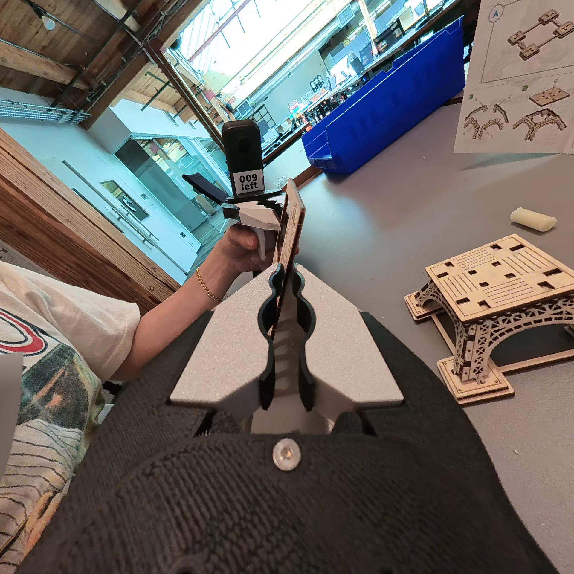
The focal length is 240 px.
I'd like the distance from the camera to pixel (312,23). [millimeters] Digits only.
4820
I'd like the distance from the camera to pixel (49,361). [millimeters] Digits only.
270
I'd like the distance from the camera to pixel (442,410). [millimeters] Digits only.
62
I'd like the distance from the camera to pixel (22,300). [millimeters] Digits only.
299
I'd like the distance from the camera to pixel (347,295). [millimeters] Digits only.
236
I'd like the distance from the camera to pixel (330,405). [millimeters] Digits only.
69
